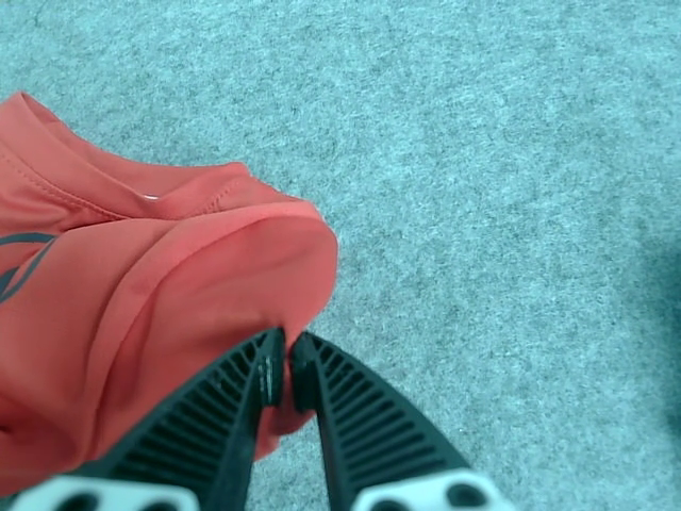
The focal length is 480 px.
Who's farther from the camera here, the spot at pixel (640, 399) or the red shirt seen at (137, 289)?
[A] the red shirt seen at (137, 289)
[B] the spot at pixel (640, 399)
[B] the spot at pixel (640, 399)
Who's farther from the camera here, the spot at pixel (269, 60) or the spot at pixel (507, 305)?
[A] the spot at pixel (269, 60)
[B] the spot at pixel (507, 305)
[A] the spot at pixel (269, 60)
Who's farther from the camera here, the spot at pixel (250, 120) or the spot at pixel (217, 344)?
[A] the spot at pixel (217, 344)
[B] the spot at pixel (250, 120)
[B] the spot at pixel (250, 120)
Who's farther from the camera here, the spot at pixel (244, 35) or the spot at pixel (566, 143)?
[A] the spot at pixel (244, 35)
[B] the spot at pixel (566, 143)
[A] the spot at pixel (244, 35)
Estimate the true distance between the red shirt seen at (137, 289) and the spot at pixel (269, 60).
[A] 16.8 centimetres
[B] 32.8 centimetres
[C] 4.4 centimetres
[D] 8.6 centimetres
[A] 16.8 centimetres
